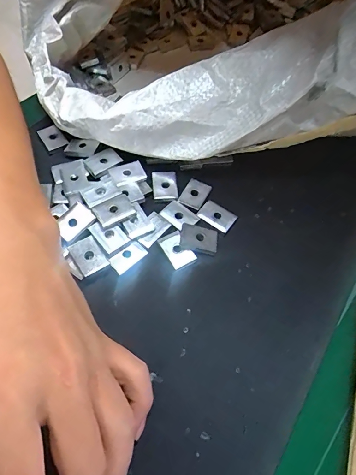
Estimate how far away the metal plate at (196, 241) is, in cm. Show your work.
Endpoints: (180, 235), (217, 242)
True size ~ 2.9 cm
Size in pixels = sqrt((217 - 180)**2 + (242 - 235)**2) = 38 px
Focal length ~ 350 px
Depth = focal length * true size / size in pixels = 350 * 2.9 / 38 = 26.7 cm
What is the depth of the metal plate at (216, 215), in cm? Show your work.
Endpoints: (201, 207), (231, 227)
True size ~ 2.8 cm
Size in pixels = sqrt((231 - 201)**2 + (227 - 207)**2) = 36 px
Depth = focal length * true size / size in pixels = 350 * 2.8 / 36 = 27.2 cm
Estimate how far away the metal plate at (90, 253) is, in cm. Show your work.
Endpoints: (78, 241), (97, 271)
True size ~ 2.6 cm
Size in pixels = sqrt((97 - 78)**2 + (271 - 241)**2) = 36 px
Depth = focal length * true size / size in pixels = 350 * 2.6 / 36 = 25.3 cm
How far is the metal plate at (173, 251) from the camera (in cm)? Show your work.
Endpoints: (167, 235), (187, 265)
True size ~ 2.7 cm
Size in pixels = sqrt((187 - 167)**2 + (265 - 235)**2) = 36 px
Depth = focal length * true size / size in pixels = 350 * 2.7 / 36 = 26.3 cm
